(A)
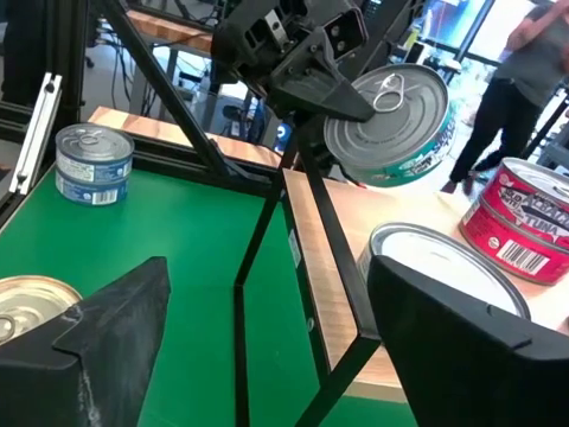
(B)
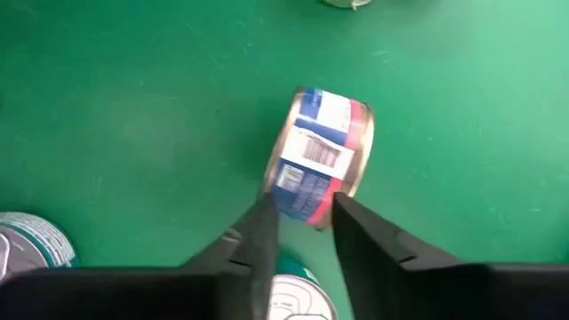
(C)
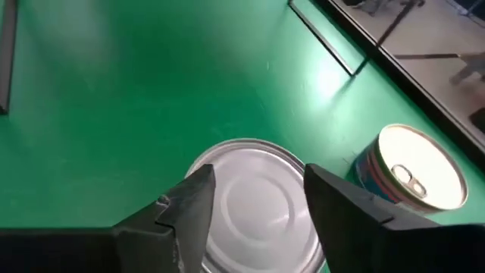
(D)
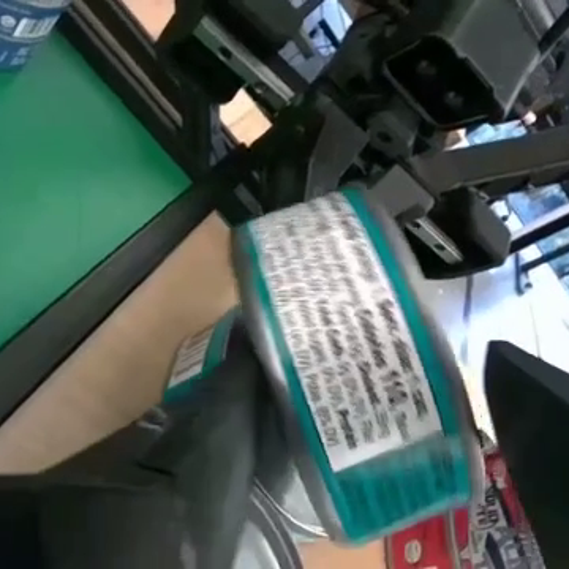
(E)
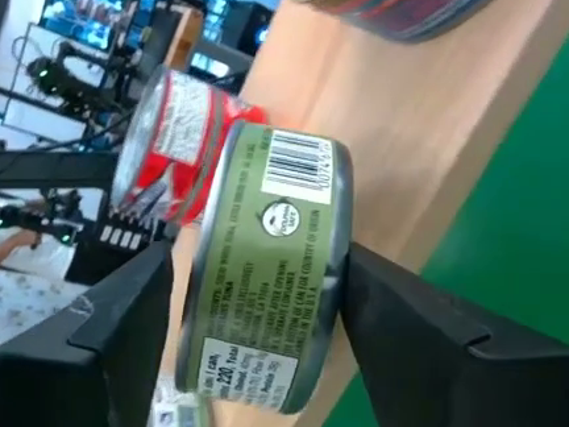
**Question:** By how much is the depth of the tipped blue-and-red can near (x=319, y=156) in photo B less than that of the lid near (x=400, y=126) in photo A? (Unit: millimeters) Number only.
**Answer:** 139

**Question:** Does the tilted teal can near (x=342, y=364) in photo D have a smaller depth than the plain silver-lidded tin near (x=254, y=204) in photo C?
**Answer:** yes

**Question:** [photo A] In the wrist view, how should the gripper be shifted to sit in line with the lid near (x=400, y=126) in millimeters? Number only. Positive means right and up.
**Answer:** [96, 17]

